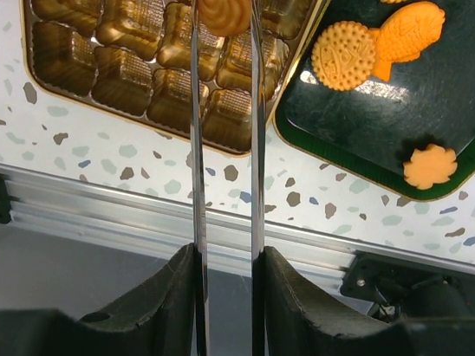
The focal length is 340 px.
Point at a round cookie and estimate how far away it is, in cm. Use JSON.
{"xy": [344, 49], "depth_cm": 24.4}
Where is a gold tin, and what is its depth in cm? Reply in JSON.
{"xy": [111, 55], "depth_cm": 25.8}
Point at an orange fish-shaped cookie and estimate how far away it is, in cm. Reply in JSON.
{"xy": [412, 29], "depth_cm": 23.1}
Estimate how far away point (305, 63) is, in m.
0.27
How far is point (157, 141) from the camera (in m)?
0.33
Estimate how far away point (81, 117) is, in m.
0.33
